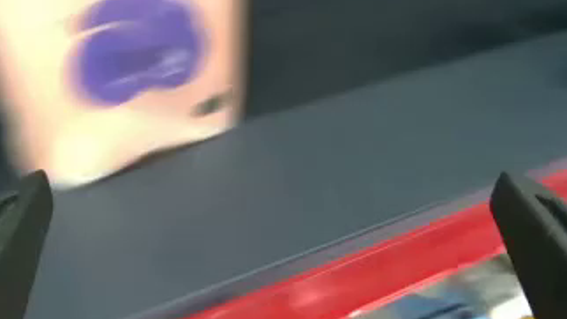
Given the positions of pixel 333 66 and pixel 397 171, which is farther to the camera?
pixel 333 66

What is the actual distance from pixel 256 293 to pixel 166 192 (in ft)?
0.309

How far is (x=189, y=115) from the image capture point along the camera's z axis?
393mm

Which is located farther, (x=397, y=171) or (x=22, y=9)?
(x=397, y=171)

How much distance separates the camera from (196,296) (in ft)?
1.040

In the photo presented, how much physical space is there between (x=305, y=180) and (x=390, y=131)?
0.086 m

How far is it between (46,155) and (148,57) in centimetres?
9.2

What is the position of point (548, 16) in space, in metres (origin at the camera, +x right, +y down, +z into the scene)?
(0.248, -0.133, 0.589)

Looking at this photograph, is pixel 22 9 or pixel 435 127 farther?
pixel 435 127

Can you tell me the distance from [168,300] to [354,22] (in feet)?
1.182

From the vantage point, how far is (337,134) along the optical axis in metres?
0.435

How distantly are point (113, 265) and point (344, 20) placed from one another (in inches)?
13.79

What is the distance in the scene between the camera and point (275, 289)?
33.4 cm

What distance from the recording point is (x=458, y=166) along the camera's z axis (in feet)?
1.358

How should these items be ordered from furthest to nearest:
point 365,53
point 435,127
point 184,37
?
point 365,53, point 435,127, point 184,37

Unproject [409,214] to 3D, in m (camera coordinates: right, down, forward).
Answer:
(0.079, 0.035, 0.377)

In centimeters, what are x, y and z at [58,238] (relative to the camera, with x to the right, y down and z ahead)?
(-13.6, 4.8, 34.2)

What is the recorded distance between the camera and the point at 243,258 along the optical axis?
0.339m

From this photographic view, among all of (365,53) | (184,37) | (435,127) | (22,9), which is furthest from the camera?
(365,53)

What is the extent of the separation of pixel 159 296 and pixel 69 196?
10.4 centimetres

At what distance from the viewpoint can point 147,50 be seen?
0.345 m

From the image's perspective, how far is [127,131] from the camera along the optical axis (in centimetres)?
37.0

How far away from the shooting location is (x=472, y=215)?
0.392 m
